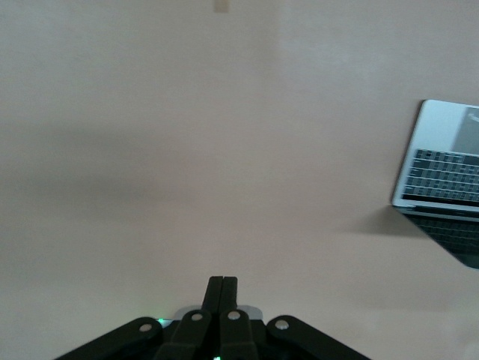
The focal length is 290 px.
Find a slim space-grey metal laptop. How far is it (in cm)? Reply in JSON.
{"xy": [436, 193], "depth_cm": 58.5}
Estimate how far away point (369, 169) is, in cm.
56.6
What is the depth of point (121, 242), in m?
0.584
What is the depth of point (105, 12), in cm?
45.4
